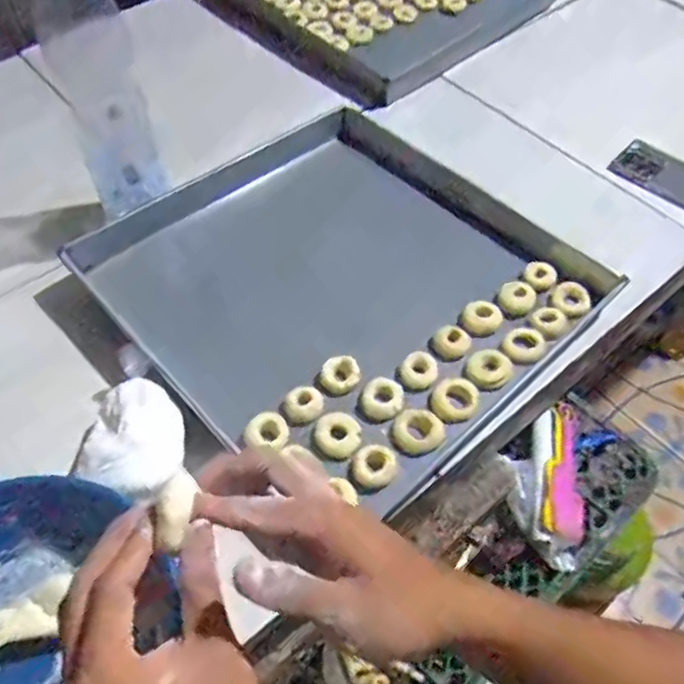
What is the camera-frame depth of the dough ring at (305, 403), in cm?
62.3
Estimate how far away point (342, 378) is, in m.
0.64
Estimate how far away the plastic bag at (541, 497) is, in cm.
74.1
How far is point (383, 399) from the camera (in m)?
0.63
